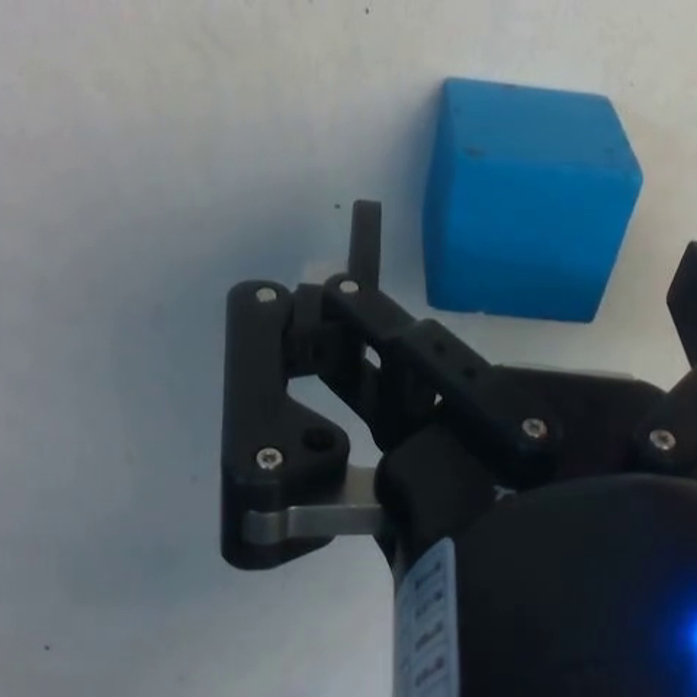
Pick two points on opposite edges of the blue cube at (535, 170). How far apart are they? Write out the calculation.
True size ≈ 6.8 cm
Opposite edges: (518, 316), (545, 88)
Apparent size = √((545 − 518)² + (316 − 88)²) = 230 px
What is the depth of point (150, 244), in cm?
29.4
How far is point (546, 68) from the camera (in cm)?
26.2
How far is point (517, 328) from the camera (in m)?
0.322
